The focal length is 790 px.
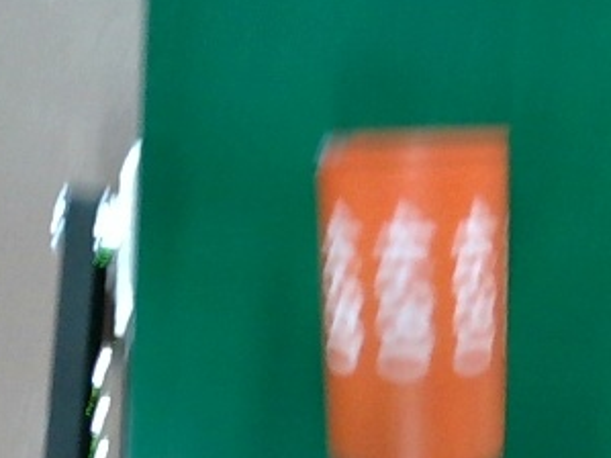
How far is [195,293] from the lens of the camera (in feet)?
0.702

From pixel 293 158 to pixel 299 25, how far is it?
0.033 m

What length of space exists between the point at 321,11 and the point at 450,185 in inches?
2.41

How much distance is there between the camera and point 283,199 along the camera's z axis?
212 mm

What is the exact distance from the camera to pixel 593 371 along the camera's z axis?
22.0 cm

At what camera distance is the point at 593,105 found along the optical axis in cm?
21.1

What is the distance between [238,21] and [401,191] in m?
0.065

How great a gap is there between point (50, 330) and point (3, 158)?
62 mm

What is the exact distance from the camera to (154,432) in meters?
0.218

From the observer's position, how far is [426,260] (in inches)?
6.93

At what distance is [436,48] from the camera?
20.9 centimetres

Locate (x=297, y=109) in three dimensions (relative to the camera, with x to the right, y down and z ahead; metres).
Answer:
(-0.002, -0.030, 0.209)

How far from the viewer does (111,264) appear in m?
0.240

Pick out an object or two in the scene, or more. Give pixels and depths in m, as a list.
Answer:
- long dark-green conveyor belt (444, 25): 0.208 m
- orange cylinder (413, 315): 0.177 m

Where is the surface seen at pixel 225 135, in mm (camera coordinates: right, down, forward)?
(-21, -24, 209)
